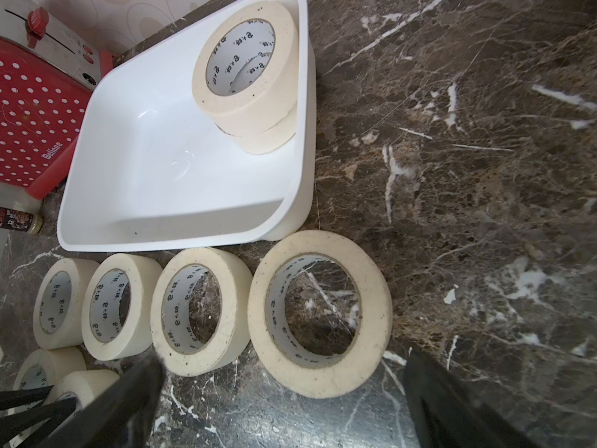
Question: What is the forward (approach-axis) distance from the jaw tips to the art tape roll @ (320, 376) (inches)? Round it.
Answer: 2 inches from the fingertips.

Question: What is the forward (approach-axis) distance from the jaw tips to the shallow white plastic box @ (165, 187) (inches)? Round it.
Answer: 11 inches from the fingertips.

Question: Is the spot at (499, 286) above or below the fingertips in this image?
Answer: The spot at (499, 286) appears above the fingertips in the image.

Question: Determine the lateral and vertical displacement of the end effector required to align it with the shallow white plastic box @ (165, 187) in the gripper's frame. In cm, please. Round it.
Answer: Move 17 centimeters to the left and 3 centimeters down.

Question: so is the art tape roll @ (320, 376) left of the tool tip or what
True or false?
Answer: false

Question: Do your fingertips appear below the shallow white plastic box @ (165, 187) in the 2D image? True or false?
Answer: True.

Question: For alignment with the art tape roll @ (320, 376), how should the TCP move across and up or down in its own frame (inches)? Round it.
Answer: To line the gripper up with the art tape roll @ (320, 376) in its own frame, it should move 1 inch to the right and 3 inches down.

